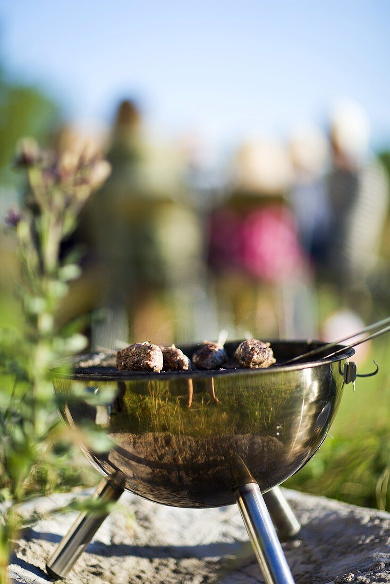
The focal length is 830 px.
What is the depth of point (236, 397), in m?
0.83
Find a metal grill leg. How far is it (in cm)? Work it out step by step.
Position in the image: (81, 532)
Edges: (52, 577), (114, 484)
Apparent span = √((114 - 52)² + (577 - 484)²) = 112 px
Real span ≈ 12.8 cm
Depth = focal length × real span / apparent span = 830 × 12.8 / 112 = 94.9 cm
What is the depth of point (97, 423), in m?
0.86
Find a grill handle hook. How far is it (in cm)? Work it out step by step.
Position in the image: (353, 372)
Edges: (339, 372), (378, 371)
Apparent span = √((378 - 339)² + (372 - 371)²) = 39 px
Real span ≈ 4.1 cm
Depth = focal length × real span / apparent span = 830 × 4.1 / 39 = 87.3 cm
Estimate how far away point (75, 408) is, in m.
0.88
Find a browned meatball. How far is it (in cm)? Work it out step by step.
Position in the image: (140, 358)
Edges: (116, 359), (162, 357)
Apparent span = √((162 - 116)² + (359 - 357)²) = 46 px
Real span ≈ 4.9 cm
Depth = focal length × real span / apparent span = 830 × 4.9 / 46 = 88.4 cm
